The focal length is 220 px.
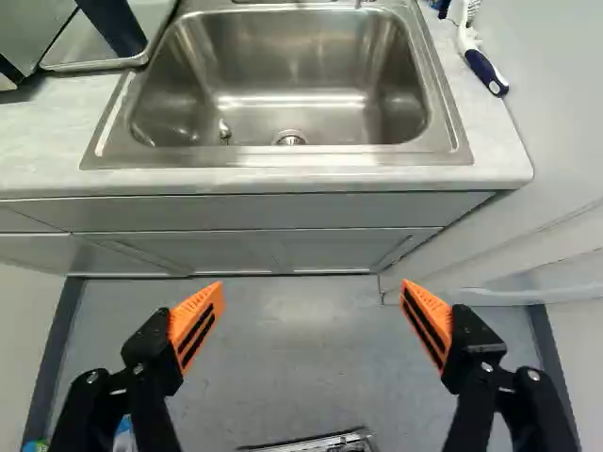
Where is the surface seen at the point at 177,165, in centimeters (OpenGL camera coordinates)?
(-21.0, 11.2, -35.8)

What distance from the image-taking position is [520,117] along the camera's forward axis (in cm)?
37.0

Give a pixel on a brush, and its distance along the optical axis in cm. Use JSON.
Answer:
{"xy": [480, 65], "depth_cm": 40.5}

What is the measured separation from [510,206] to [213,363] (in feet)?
3.912

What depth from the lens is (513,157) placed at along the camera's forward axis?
355mm

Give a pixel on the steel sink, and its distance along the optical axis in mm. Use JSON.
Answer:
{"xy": [291, 80], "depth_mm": 645}

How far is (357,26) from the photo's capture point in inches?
21.29

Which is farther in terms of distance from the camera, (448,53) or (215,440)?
(215,440)

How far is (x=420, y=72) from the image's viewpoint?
1.407 ft

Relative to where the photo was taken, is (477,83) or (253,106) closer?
(477,83)

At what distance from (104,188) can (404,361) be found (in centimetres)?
121.3

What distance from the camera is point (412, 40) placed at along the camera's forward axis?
0.464 m

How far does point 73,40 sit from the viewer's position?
453mm

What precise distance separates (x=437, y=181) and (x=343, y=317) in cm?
89.0

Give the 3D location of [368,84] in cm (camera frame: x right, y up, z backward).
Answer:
(16.8, 43.2, -64.0)

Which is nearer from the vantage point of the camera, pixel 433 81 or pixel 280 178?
pixel 280 178

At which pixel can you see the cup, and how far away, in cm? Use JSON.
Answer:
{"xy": [112, 25], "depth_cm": 39.8}

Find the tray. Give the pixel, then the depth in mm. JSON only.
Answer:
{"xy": [149, 34], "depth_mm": 447}

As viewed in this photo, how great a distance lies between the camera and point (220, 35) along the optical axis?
551 mm

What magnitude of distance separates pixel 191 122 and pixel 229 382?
1034 millimetres

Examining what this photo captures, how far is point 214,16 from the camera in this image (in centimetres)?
51.9
